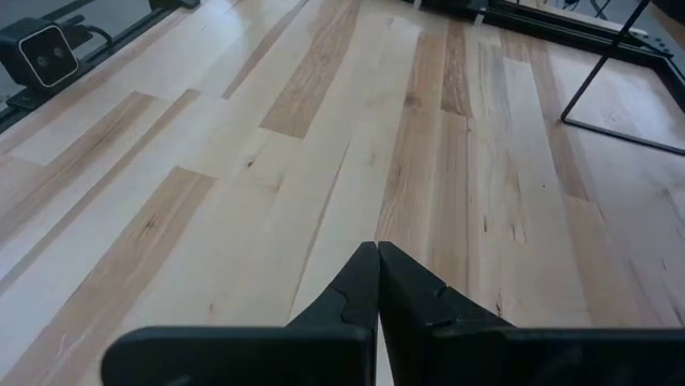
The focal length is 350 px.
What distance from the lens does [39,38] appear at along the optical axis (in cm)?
29.6

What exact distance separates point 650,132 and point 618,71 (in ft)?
0.55

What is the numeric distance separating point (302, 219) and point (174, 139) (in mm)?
142

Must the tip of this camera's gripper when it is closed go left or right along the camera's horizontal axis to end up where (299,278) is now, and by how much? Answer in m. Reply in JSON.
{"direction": "left", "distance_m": 0.042}

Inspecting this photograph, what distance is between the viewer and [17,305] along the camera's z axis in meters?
0.21

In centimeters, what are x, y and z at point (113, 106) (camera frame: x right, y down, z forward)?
(-21.8, -8.5, 32.8)

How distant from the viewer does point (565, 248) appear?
1.009 feet

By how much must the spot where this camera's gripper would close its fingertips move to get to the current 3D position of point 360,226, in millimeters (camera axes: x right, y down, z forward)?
(4, 7, 177)

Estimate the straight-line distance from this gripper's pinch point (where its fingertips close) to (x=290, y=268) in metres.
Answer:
0.16

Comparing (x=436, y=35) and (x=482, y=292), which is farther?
(x=436, y=35)

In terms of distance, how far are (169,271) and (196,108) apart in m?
0.18

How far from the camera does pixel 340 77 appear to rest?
1.378 ft

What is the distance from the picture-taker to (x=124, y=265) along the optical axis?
234mm

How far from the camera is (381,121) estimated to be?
1.245 ft

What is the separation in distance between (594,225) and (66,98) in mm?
518

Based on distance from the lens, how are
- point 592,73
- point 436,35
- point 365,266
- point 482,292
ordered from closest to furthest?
point 365,266 → point 482,292 → point 592,73 → point 436,35

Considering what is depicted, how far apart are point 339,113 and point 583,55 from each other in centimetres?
48.5

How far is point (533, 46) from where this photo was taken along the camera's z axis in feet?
1.87

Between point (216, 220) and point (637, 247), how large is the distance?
1.244 feet

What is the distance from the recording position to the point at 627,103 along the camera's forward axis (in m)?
0.50

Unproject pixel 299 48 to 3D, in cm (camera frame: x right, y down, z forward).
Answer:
(-5.7, -19.0, 44.8)

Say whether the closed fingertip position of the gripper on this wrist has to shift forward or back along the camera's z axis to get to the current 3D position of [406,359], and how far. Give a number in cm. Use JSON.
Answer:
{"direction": "back", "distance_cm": 3.6}

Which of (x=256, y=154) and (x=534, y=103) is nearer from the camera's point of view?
(x=256, y=154)

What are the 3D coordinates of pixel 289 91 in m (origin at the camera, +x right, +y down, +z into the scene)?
(-0.059, -0.116, 0.386)

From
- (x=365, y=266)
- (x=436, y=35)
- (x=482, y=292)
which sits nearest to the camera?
(x=365, y=266)

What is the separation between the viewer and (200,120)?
0.34m

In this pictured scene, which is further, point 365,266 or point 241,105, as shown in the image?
point 241,105
